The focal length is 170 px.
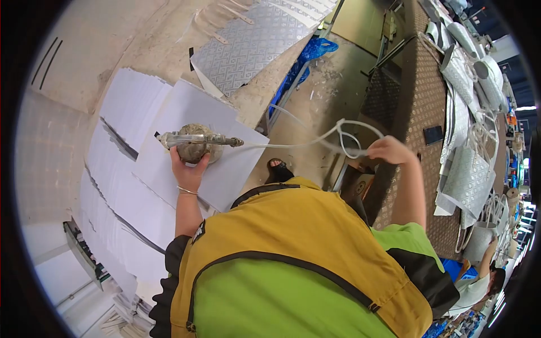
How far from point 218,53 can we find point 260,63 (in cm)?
16.6

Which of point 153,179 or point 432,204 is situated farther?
point 432,204

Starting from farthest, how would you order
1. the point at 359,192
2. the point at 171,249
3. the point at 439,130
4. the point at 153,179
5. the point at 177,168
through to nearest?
the point at 359,192
the point at 439,130
the point at 153,179
the point at 177,168
the point at 171,249

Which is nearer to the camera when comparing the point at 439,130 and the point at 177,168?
the point at 177,168

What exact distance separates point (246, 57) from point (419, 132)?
763 millimetres

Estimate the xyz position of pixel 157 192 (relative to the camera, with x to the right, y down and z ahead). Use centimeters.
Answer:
(-41.9, 9.5, 48.7)

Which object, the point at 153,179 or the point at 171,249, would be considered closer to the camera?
the point at 171,249

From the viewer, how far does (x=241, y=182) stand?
0.507m

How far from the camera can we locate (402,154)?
34.8 centimetres

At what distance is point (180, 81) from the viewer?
0.471 meters

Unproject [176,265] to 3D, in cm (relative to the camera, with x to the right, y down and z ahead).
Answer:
(-17.2, 16.7, 21.7)

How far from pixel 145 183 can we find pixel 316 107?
1206 millimetres

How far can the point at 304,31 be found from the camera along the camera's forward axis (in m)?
0.508

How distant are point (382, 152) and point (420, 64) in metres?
0.703

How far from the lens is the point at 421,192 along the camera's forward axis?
0.302 m

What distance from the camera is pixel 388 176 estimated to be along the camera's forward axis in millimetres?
611

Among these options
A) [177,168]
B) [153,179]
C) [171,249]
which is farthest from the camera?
[153,179]

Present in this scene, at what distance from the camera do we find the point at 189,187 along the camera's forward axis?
0.381 meters

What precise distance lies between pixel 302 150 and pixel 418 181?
3.217 feet

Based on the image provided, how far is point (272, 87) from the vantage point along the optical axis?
0.530 metres

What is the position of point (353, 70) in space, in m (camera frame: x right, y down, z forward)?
(0.664, -0.847, 1.266)

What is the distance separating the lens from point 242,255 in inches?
7.36

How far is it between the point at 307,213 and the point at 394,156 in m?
0.296
